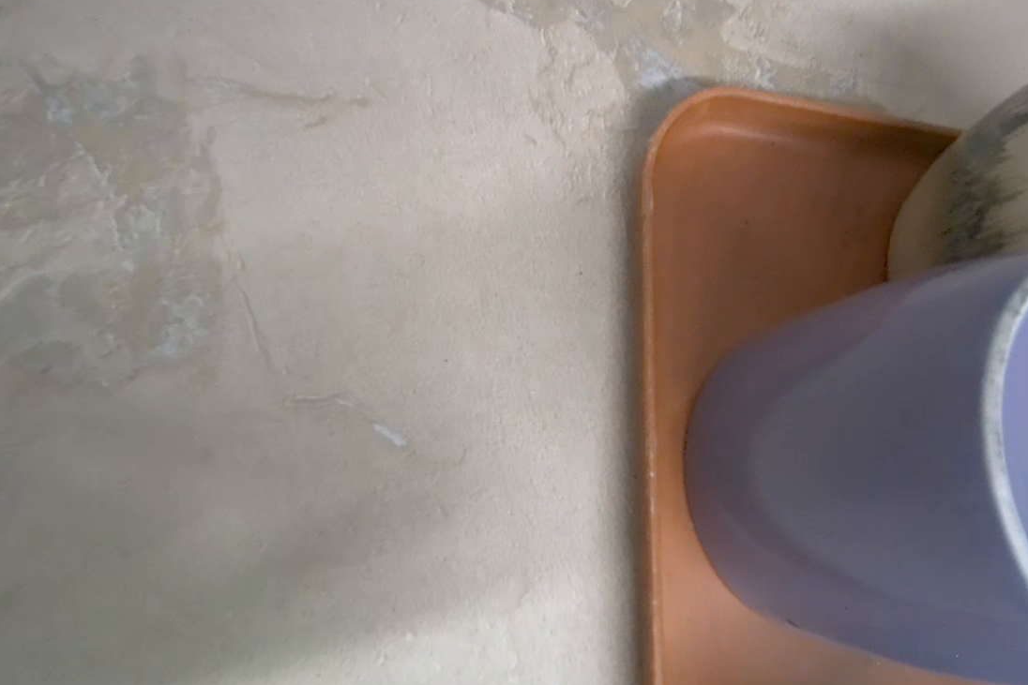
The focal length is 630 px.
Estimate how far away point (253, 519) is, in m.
0.154
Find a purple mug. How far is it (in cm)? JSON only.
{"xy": [990, 480], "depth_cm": 9.9}
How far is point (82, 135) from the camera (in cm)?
15.9
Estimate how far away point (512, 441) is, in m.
0.172
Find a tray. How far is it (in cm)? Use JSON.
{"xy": [777, 184], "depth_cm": 20.6}
